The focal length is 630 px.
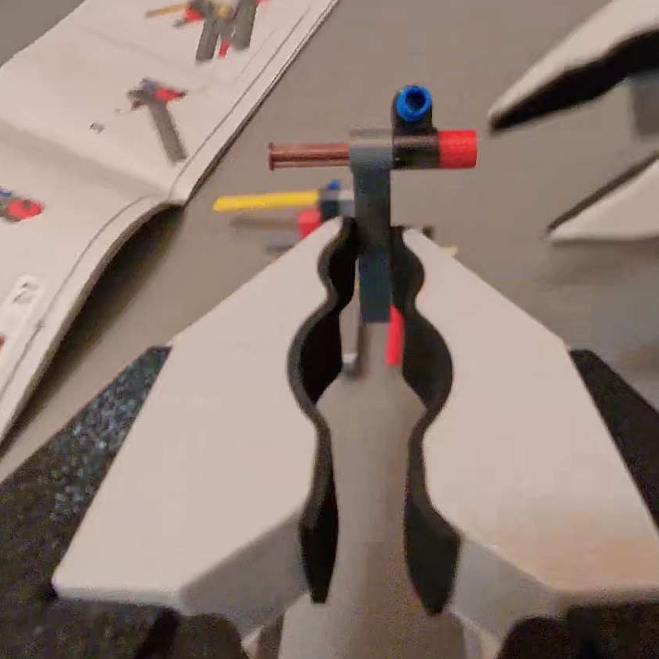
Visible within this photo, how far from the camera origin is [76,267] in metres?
0.21

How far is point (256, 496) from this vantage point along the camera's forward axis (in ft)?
0.25

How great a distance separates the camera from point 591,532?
0.226 feet

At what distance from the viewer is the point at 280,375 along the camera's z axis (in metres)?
0.09

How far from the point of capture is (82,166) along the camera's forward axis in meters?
0.25

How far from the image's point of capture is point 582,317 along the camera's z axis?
0.22 m

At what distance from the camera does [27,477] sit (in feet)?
0.26
